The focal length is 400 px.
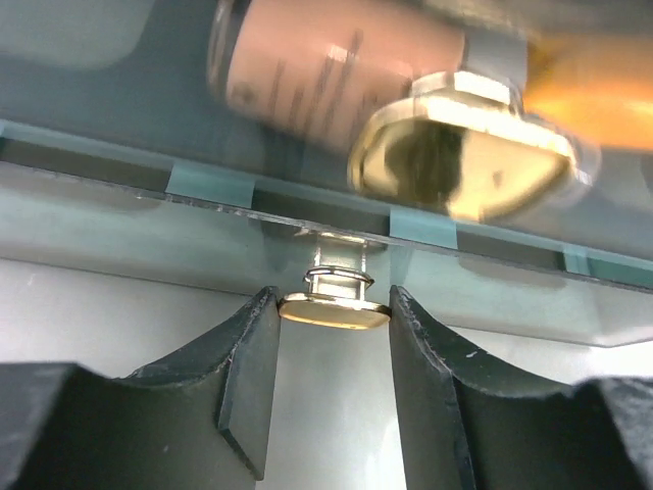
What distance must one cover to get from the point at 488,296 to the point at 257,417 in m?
0.094

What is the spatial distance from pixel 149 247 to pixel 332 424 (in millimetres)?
99

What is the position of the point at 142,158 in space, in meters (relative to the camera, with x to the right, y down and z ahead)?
(-0.046, -0.021, 0.097)

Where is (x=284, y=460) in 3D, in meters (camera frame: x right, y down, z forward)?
(-0.018, 0.083, 0.152)

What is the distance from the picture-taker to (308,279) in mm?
123

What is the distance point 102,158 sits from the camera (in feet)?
0.310

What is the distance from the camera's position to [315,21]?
0.072 metres

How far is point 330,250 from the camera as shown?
0.120 m

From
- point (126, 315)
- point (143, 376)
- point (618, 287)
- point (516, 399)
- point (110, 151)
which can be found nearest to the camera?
point (516, 399)

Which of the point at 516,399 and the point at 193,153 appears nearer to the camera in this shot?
the point at 516,399

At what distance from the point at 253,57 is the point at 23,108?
0.061 metres

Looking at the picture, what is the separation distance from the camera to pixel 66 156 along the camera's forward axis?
9.3cm

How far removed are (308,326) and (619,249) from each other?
0.118 metres

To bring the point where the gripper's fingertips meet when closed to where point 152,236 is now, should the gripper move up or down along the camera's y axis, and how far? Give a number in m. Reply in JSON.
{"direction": "up", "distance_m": 0.022}

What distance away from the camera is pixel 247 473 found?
3.67 inches

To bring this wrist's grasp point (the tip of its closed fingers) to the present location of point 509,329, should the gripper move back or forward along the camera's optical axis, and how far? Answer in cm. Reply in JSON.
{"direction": "forward", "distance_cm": 4.3}

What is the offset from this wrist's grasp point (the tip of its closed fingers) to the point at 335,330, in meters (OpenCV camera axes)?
(0.001, 0.018, 0.028)

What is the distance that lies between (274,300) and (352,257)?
0.100ft

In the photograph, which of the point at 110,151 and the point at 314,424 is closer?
the point at 110,151

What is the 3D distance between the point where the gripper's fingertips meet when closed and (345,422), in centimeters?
5.6

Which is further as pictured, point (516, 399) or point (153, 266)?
point (153, 266)

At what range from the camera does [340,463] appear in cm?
15.7

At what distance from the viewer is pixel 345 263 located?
0.123 metres

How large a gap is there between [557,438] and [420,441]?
0.056 metres

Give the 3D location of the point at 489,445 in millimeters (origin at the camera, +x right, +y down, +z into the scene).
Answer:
(22, 28, 56)

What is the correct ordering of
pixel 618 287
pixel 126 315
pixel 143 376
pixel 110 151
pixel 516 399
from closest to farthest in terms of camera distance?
pixel 516 399 < pixel 143 376 < pixel 110 151 < pixel 618 287 < pixel 126 315

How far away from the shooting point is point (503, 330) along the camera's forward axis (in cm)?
19.3
